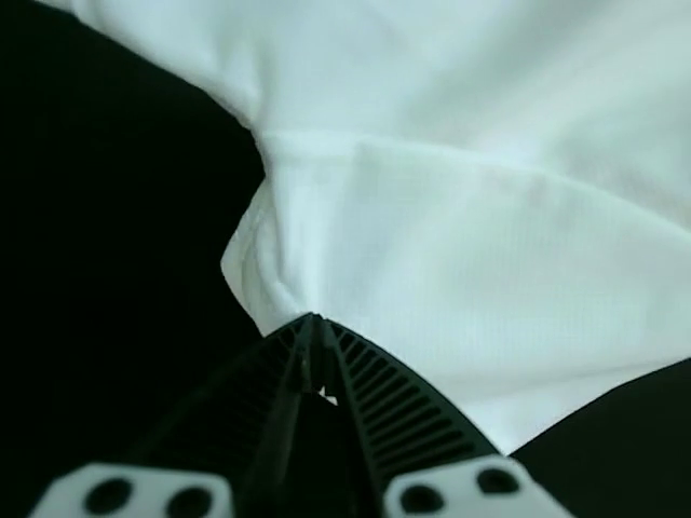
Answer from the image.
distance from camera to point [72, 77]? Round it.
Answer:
approximately 12 centimetres
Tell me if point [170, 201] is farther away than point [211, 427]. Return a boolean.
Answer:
true
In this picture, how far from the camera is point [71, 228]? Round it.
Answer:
approximately 13 centimetres
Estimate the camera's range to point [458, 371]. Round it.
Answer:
approximately 14 centimetres
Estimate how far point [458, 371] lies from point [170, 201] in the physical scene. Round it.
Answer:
approximately 9 centimetres
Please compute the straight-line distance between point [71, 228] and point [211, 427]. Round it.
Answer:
approximately 8 centimetres
